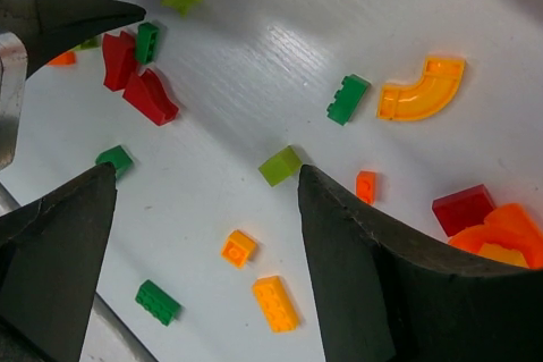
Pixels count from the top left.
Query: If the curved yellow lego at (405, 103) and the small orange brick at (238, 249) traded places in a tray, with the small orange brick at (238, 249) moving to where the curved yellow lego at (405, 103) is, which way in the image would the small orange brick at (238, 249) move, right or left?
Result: right
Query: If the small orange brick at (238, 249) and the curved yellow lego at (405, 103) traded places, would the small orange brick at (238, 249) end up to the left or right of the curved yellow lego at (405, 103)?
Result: right
